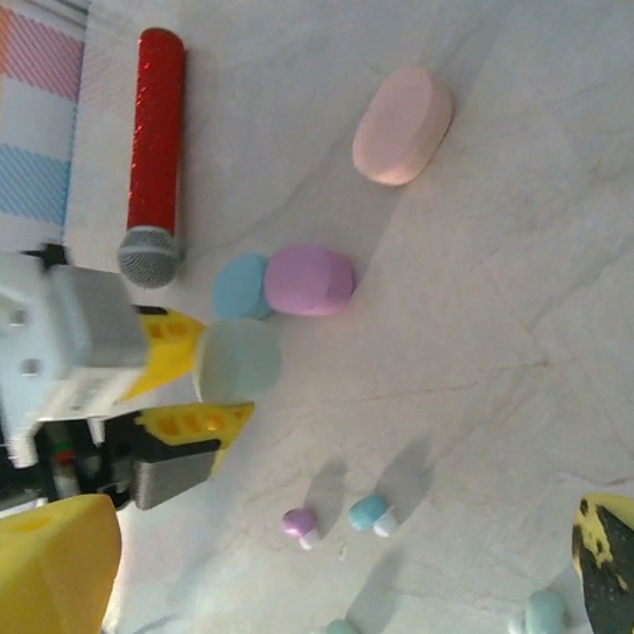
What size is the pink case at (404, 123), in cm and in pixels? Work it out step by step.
True size ~ 5.9 cm
Edge pixels: (373, 181), (432, 75)
Size in the image = sqrt((432 - 373)**2 + (181 - 75)**2) = 121 px
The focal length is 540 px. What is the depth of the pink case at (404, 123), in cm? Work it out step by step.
Depth = focal length * true size / size in the image = 540 * 5.9 / 121 = 26.3 cm
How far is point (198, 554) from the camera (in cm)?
40.3
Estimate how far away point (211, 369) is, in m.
0.245
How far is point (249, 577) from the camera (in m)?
0.359
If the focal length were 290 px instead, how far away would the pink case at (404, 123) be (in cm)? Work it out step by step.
Depth = focal length * true size / size in the image = 290 * 5.9 / 121 = 14.1 cm
